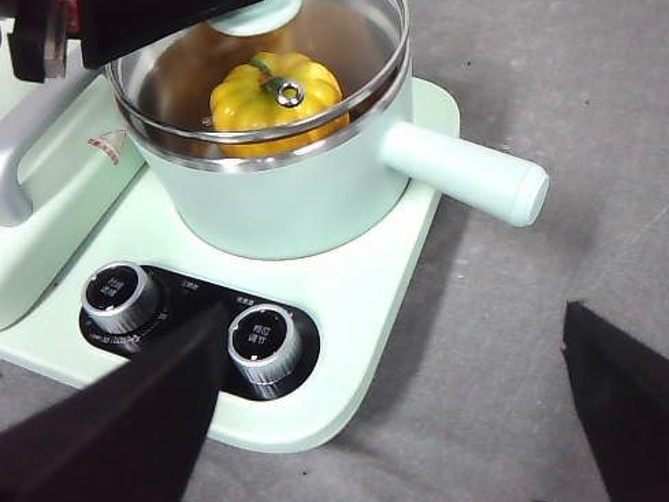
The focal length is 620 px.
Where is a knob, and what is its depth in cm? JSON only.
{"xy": [119, 296], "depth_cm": 31.2}
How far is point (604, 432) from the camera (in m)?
0.102
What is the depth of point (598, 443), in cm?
10.5
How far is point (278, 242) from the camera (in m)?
0.332
